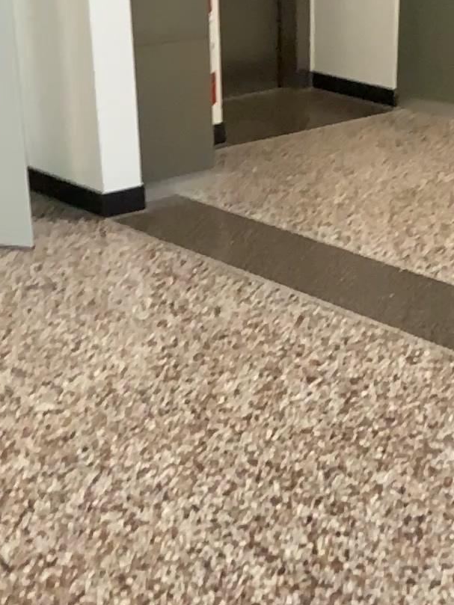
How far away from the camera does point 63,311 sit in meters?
3.51

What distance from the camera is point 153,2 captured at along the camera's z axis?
4.34 metres

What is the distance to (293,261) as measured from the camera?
3869mm

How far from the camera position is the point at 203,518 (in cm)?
241

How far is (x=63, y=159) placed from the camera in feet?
14.4

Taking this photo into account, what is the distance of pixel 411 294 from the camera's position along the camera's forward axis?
3.56 meters

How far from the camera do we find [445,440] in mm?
2684

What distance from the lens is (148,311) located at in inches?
138
